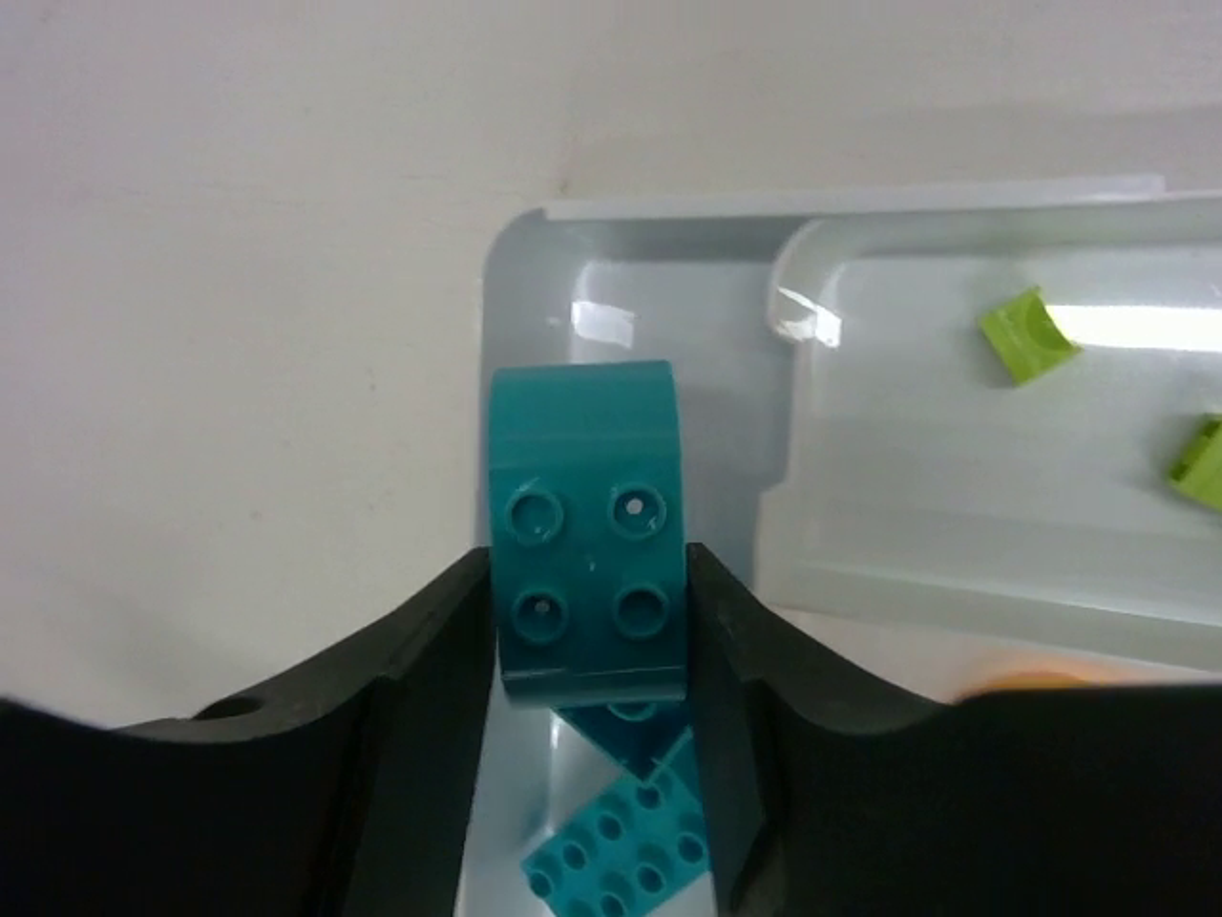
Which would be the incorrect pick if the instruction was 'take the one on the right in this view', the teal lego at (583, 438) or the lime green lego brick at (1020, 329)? The teal lego.
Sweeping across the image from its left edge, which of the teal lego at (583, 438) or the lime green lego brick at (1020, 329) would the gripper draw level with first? The teal lego.
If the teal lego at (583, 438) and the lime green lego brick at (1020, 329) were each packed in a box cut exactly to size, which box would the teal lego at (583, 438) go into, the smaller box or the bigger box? The bigger box.
